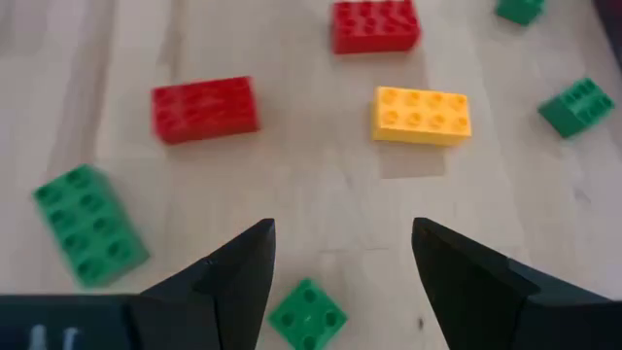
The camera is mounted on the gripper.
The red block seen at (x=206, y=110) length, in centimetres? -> around 6.2cm
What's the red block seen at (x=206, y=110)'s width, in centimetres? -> around 3.4cm
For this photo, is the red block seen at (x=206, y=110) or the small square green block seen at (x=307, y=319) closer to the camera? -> the small square green block
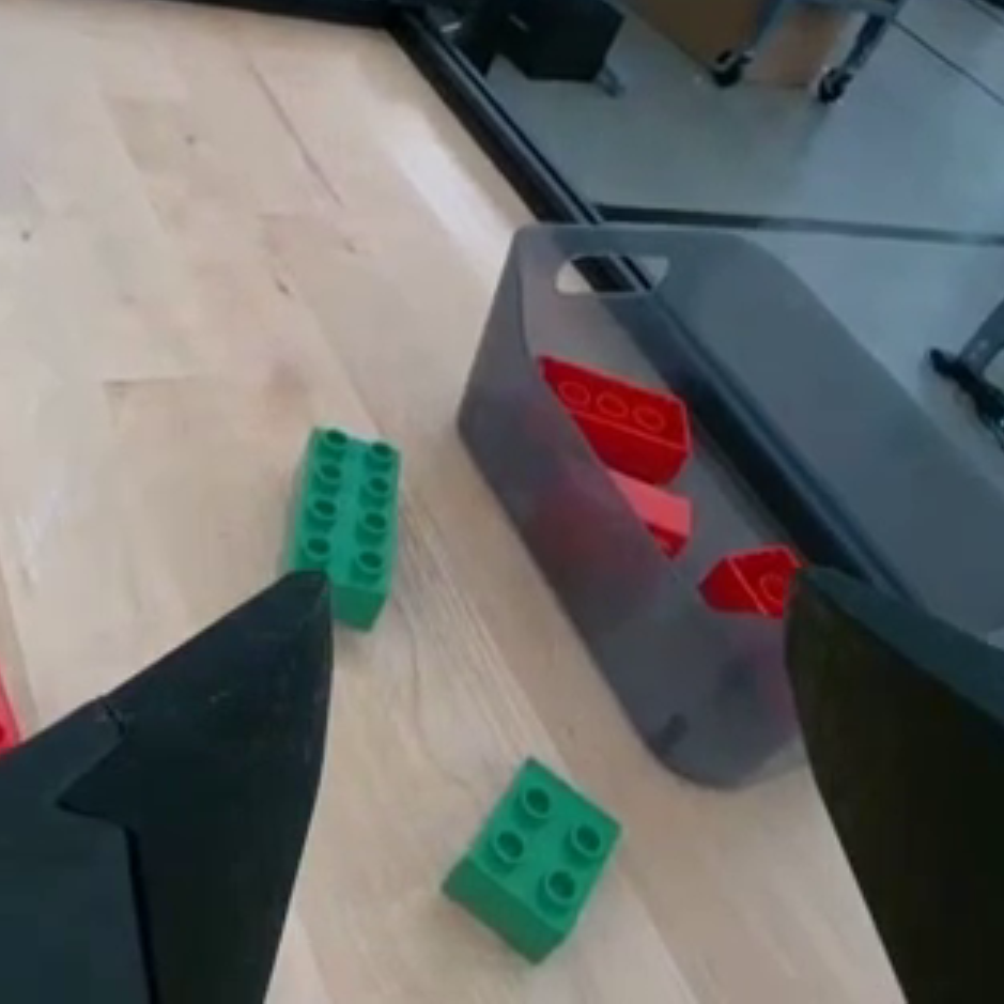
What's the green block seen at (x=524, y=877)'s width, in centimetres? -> around 3.1cm
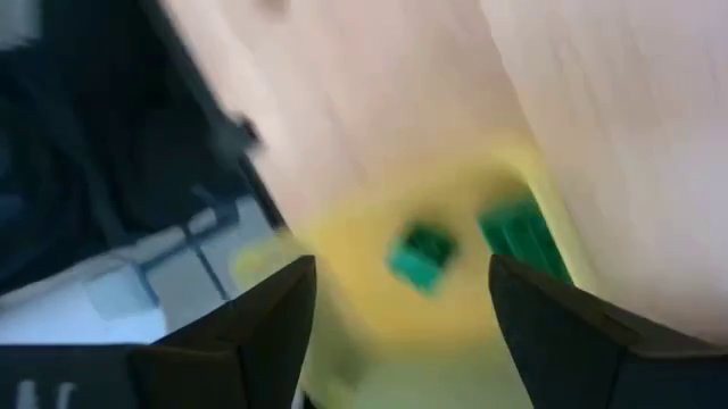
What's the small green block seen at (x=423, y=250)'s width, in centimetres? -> around 3.2cm
